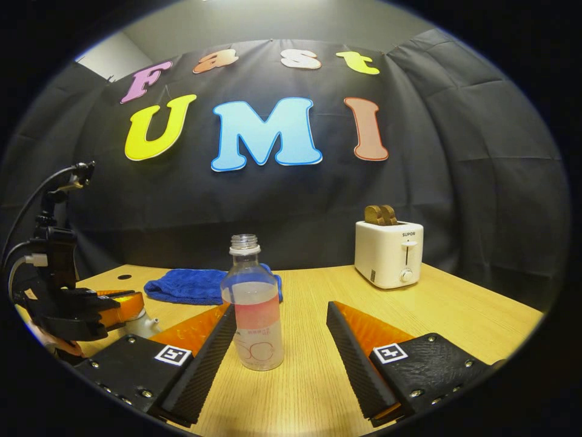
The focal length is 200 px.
Measured in 3D, the distance from the spot at x=345, y=337 to the spot at x=190, y=140 is 72 centimetres.
Taking depth into account, the spot at x=137, y=153 and the spot at x=144, y=138 are 7 centimetres apart.
The spot at x=190, y=140 is at a depth of 56 centimetres.
Depth-wise, of the spot at x=240, y=266 and the spot at x=421, y=149, the nearer is the spot at x=240, y=266.
The spot at x=345, y=337 and the spot at x=137, y=153 differ in depth, and the closer of them is the spot at x=345, y=337.
